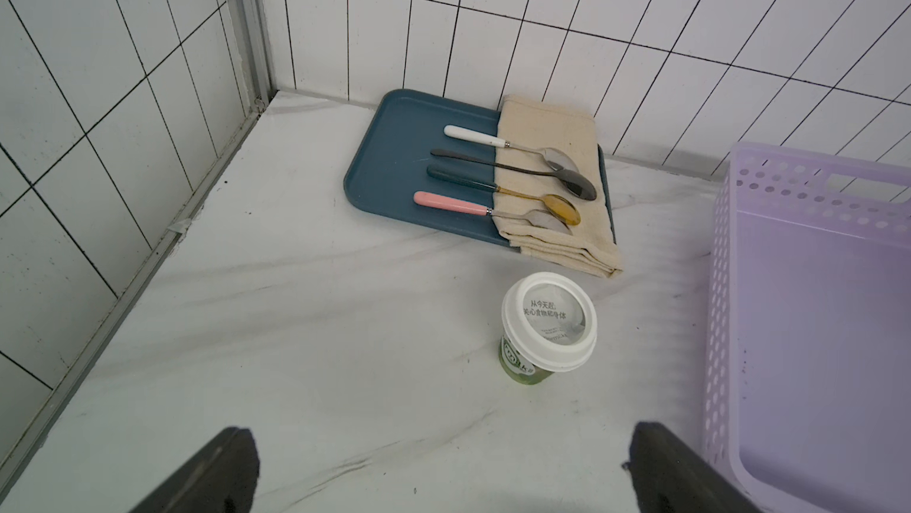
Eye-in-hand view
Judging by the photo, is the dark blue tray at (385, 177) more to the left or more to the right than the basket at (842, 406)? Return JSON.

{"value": "left"}

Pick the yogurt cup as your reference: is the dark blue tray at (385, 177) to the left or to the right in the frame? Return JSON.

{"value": "left"}

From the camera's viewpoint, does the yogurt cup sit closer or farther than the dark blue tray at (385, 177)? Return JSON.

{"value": "closer"}

